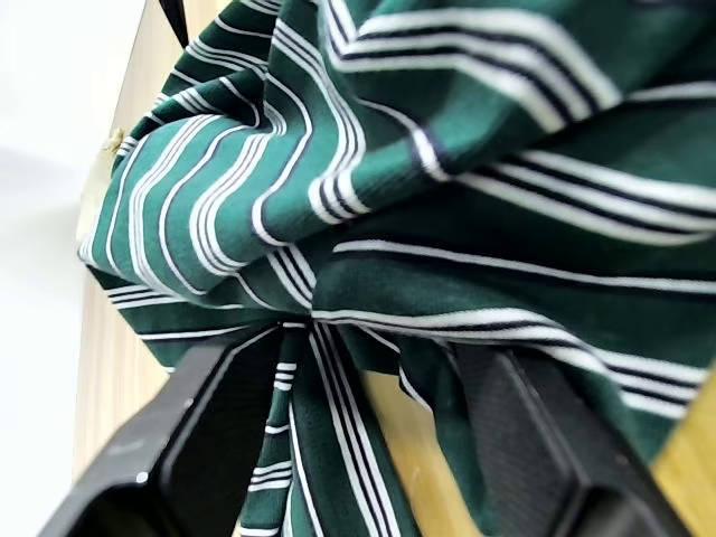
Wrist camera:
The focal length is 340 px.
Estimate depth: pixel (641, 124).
Estimated at 6.4 centimetres.
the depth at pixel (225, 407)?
Roughly 6.4 centimetres.
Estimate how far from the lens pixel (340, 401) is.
Around 10.9 centimetres.
